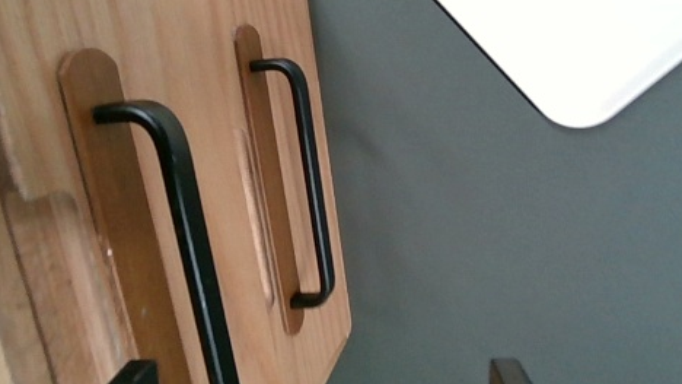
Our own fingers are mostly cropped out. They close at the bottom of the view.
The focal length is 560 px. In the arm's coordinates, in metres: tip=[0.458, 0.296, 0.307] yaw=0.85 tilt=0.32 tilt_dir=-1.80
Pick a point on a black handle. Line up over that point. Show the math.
Black handle: pixel (150, 116)
Spot straight below the gripper: (455, 132)
Error right in the picture ≈ -0.078 m
Error up in the picture ≈ 0.060 m
Picture right, in the arm's axes = (cos(yaw), sin(yaw)) = (cos(0.85), sin(0.85)) = (0.660, 0.751)
Picture up, in the arm's axes = (-sin(yaw), cos(yaw)) = (-0.751, 0.660)
Move = error right · picture right + error up · picture up = -0.078 · (0.660, 0.751) + 0.060 · (-0.751, 0.660) = (-0.097, -0.019) m
Goal = tip + move = (0.458, 0.296) + (-0.097, -0.019) = (0.361, 0.277) m
Distance to move = √((-0.097)² + (-0.019)²) = 0.099 m
Lined up before the move (within 0.02 m)? 0.099 ≥ 0.02, so no
